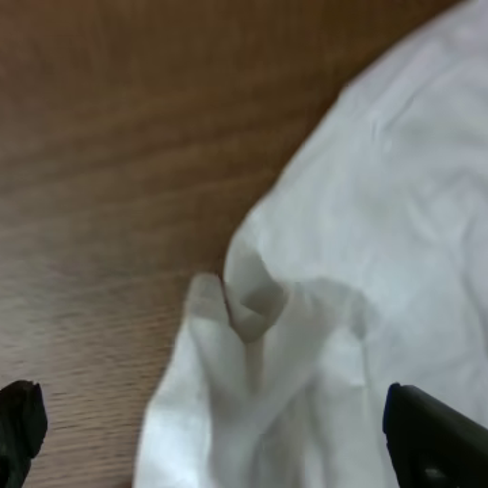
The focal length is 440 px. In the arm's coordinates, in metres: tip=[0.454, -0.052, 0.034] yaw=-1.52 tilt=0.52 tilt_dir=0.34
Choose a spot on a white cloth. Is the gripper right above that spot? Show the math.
White cloth: pixel (439, 266)
Where the gripper would land: (238, 361)
Gap right in the picture ≈ 0.062 m
Gap up in the picture ≈ 0.030 m
Picture right, in the arm's axes = (cos(yaw), sin(yaw)) = (cos(-1.52), sin(-1.52)) = (0.051, -0.999)
Picture up, in the arm's axes = (-sin(yaw), cos(yaw)) = (0.999, 0.051)
Move = gap right * picture right + gap up * picture up = 0.062 * (0.051, -0.999) + 0.030 * (0.999, 0.051) = (0.033, -0.060) m
Goal = tip + move = (0.454, -0.052) + (0.033, -0.060) = (0.487, -0.112) m
Distance to move = sqrt(0.033^2 + (-0.060)^2) = 0.068 m
Lined up (within 0.02 m)? 0.068 >= 0.02, so no
